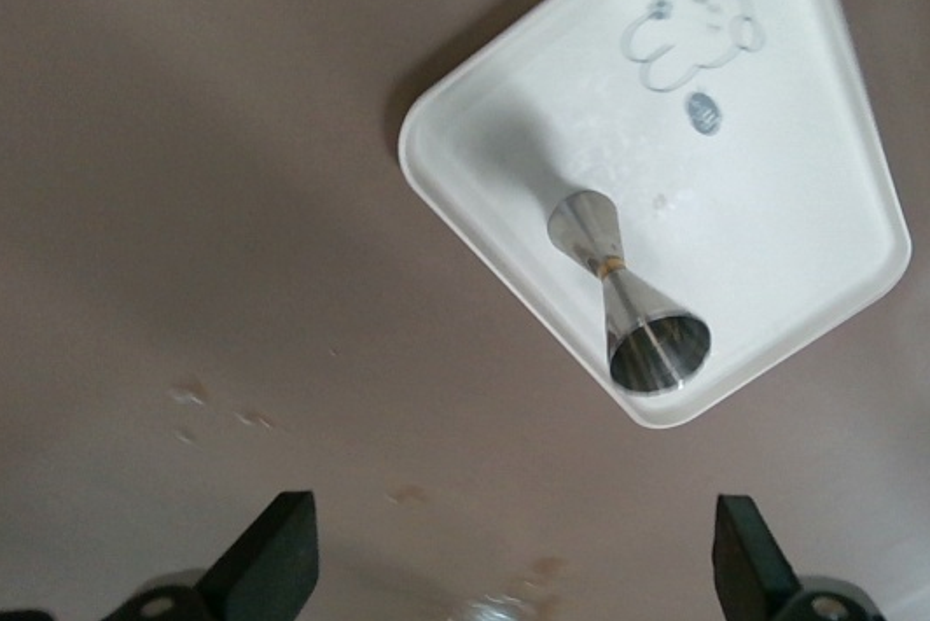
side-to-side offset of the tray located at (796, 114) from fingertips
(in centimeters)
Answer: right 14.4 centimeters
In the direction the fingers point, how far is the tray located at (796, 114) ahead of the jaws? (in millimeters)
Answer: 229 millimeters
